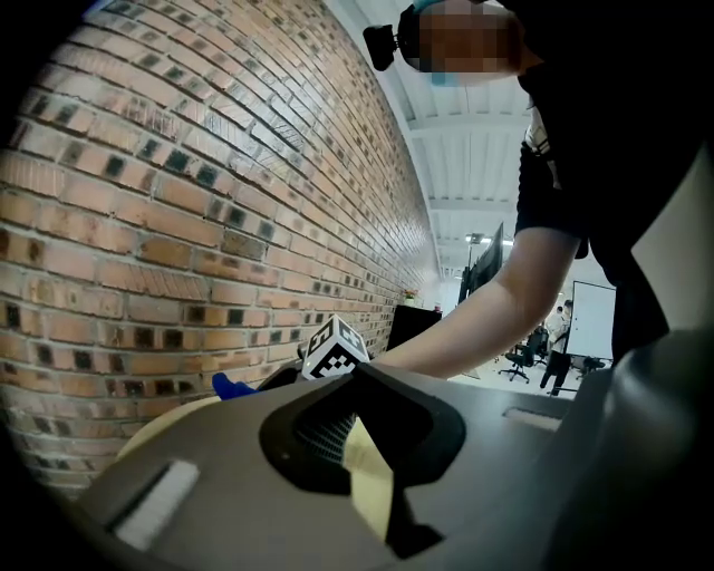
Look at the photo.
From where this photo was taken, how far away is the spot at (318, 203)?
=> 0.574 meters
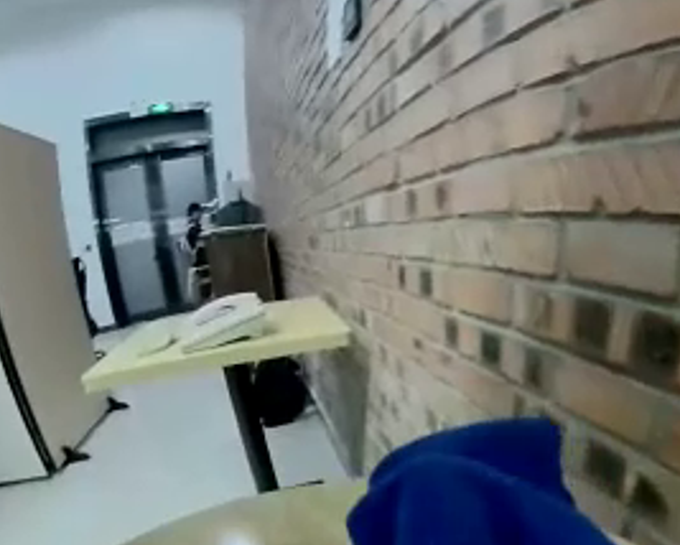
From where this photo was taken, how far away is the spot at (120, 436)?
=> 2.173 meters
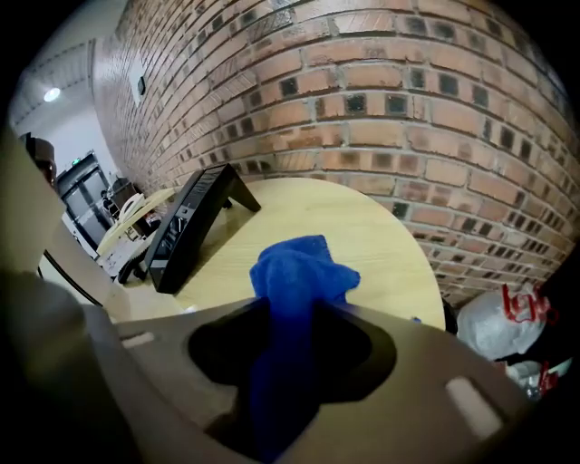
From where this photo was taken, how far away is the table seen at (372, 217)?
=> 0.187 meters
